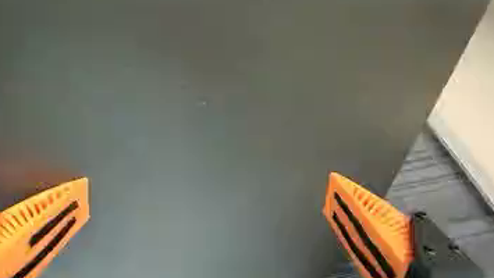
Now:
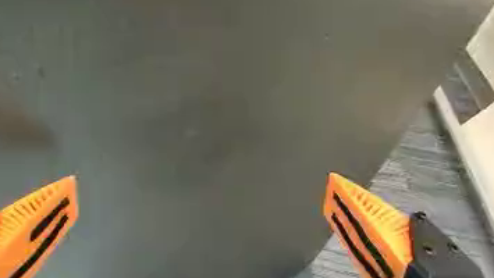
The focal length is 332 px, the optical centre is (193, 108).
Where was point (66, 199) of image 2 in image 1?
moved
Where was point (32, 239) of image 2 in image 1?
on the gripper
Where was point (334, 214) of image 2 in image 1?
on the gripper
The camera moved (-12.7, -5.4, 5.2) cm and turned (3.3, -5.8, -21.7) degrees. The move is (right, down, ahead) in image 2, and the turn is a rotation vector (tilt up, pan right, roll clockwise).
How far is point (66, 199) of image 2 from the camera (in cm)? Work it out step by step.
In image 1: it moved, so can't triangulate
Depth by eye: about 17.4 cm
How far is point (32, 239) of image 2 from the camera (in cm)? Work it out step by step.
In image 1: it moves with the camera, so can't triangulate
Depth by eye: about 14.4 cm
